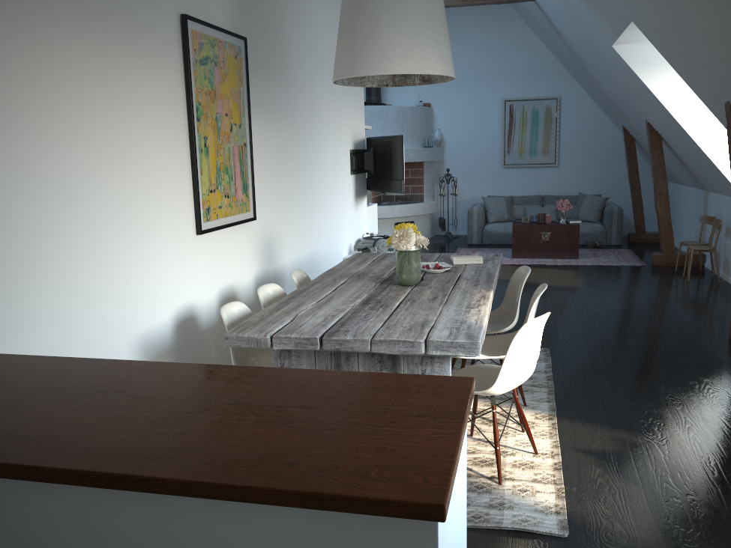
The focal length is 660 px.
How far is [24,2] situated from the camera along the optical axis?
97.3 inches

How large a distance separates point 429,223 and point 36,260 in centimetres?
977

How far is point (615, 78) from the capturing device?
8.14 meters

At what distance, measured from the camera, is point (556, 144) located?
38.0ft

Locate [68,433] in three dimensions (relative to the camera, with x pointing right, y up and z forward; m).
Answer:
(-0.71, -0.38, 1.60)

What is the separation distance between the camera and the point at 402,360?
9.87ft

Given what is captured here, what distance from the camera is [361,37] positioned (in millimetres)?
3479

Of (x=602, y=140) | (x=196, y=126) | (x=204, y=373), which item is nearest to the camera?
(x=204, y=373)

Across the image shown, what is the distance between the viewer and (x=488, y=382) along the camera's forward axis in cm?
335

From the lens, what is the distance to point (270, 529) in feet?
4.53

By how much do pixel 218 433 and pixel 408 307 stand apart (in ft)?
6.20

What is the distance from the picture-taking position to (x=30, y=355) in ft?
7.37

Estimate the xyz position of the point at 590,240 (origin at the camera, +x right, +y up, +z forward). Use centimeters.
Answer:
(358, 53, 1054)

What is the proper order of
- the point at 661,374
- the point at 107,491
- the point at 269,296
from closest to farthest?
the point at 107,491, the point at 269,296, the point at 661,374

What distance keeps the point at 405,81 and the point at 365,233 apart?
145 inches

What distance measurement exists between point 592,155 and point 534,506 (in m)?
9.67

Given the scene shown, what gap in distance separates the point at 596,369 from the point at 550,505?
199cm

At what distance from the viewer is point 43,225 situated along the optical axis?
2.58m

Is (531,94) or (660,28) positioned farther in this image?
(531,94)

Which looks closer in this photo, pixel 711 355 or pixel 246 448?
pixel 246 448

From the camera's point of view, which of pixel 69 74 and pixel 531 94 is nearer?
pixel 69 74

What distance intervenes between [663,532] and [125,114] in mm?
2967

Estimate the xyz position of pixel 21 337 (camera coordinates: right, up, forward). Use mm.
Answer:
(-1276, -235, 2476)
